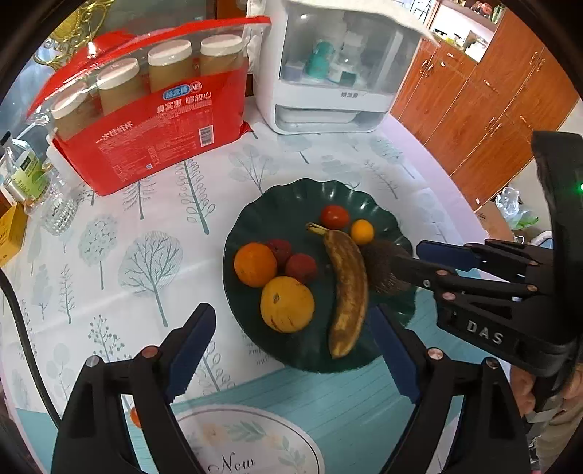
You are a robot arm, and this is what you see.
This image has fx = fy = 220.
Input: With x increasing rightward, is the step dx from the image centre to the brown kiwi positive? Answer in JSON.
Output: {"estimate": "yes"}
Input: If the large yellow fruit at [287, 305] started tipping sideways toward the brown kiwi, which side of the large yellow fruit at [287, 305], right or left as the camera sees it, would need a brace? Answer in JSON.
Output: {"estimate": "right"}
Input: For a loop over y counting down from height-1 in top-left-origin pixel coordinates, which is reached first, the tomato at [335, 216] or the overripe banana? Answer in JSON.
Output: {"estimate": "the overripe banana"}
